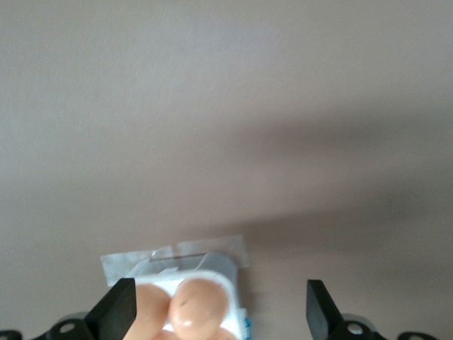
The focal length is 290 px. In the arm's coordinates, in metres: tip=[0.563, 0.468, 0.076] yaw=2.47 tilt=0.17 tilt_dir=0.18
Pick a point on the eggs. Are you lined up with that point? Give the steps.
Eggs: at (198, 304)
Where the gripper would land: (239, 229)
Error right in the picture ≈ -0.024 m
Error up in the picture ≈ -0.040 m
Picture right, in the arm's axes = (cos(yaw), sin(yaw)) = (cos(2.47), sin(2.47)) = (-0.783, 0.622)
Picture up, in the arm's axes = (-sin(yaw), cos(yaw)) = (-0.622, -0.783)
Move = error right × picture right + error up × picture up = -0.024 × (-0.783, 0.622) + (-0.040) × (-0.622, -0.783) = (0.044, 0.016) m
Goal = tip + move = (0.563, 0.468) + (0.044, 0.016) = (0.607, 0.484) m
Distance to move = √(0.044² + 0.016²) = 0.047 m
Lined up (within 0.02 m)? 0.047 ≥ 0.02, so no
